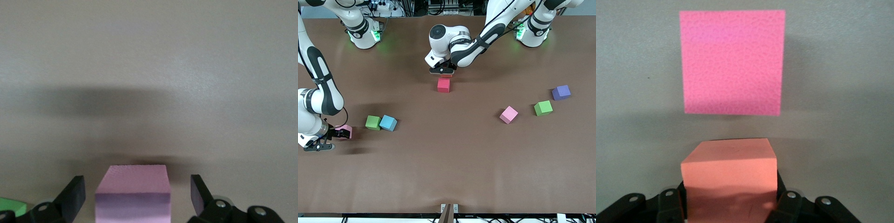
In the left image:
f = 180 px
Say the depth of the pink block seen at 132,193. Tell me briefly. Its depth is about 13.4 centimetres.
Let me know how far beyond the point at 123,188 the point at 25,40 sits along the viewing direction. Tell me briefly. Approximately 3.8 centimetres.
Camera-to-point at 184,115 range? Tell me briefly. I'd estimate 18.7 centimetres.
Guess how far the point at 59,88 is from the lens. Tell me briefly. 18.4 centimetres.
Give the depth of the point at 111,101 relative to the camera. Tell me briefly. The point at 111,101 sits about 18.6 centimetres away.
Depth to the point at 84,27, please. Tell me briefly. Looks like 17.7 centimetres.
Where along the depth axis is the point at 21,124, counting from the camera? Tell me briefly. That's 18.9 centimetres.
